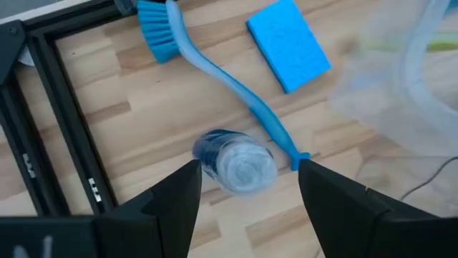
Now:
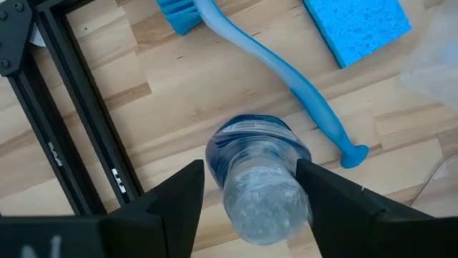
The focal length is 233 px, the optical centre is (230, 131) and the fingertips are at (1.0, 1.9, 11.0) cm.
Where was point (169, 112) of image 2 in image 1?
[146, 127]
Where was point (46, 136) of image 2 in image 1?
[23, 148]
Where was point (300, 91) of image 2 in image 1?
[257, 109]
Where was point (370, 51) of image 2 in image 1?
[306, 81]
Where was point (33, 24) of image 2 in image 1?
[25, 46]
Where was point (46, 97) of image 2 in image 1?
[24, 111]
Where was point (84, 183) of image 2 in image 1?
[56, 196]
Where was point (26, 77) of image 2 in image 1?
[8, 92]
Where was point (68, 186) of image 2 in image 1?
[39, 198]
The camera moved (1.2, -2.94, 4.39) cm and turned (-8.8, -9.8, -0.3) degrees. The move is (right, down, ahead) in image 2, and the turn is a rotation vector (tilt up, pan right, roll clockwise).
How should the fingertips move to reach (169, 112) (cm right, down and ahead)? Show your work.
Match in image 1: (146, 127)
Lens distortion: small
With the camera's turn undone = (146, 127) rotated by (8.8, 9.8, 0.3) degrees = (188, 91)
Disparity in y = 91 - 112 = -21 px
Pixels from centre = 91 - 131 = -40 px
Depth = (focal length * move down - pixels from centre * move ahead) / disparity = (233 * (-2.94) - (-40) * 4.39) / (-21) = (-685.02 - (-175.6)) / (-21) = -509.42 / (-21) = 24.3 cm
Right of the camera = (x - centre x) * depth / focal length = (169 - 230) * 24.3 / 233 = -6.4 cm
Down from the camera = (y - centre y) * depth / focal length = (112 - 131) * 24.3 / 233 = -2.0 cm
From the fingertips = (right, down, depth) - fingertips = (-6.4, -2.0, 24.3) - (1.0, 1.9, 11.0) = (-7.4, -3.9, 13.3) cm
Between the fingers? no
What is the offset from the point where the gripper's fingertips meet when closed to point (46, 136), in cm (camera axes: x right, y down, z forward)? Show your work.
Match in image 1: (23, 148)
Lens distortion: small
With the camera's turn undone = (23, 148) rotated by (8.8, 9.8, 0.3) degrees = (85, 111)
Disparity in x = 85 - 46 = 39 px
Pixels from centre = 85 - 230 = -145 px
Depth = (focal length * move right - pixels from centre * move ahead) / disparity = (233 * 1.2 - (-145) * 4.39) / 39 = (279.6 - (-636.55)) / 39 = 916.15 / 39 = 23.5 cm
Right of the camera ~ -18.9 cm
Down from the camera ~ 0.5 cm
From the fingertips = (right, down, depth) - fingertips = (-18.9, 0.5, 23.5) - (1.0, 1.9, 11.0) = (-19.9, -1.4, 12.5) cm
Between the fingers? no
